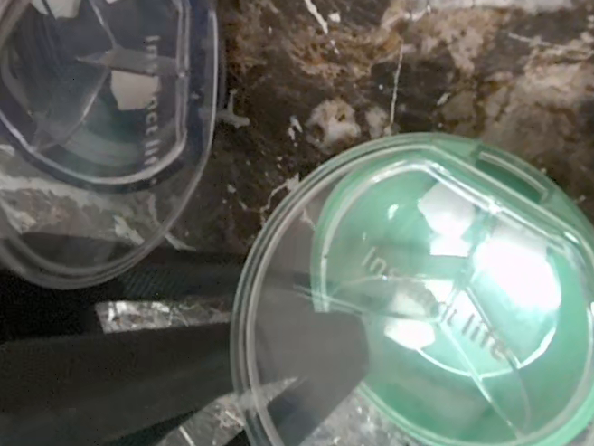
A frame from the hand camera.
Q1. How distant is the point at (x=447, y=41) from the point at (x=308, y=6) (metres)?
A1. 0.039 meters.

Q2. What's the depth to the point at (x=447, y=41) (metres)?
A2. 0.139 meters.

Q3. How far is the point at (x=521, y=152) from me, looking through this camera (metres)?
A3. 0.138 meters.

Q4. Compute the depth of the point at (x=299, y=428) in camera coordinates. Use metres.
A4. 0.150 meters.

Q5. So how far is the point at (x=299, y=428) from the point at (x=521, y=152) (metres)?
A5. 0.080 meters.

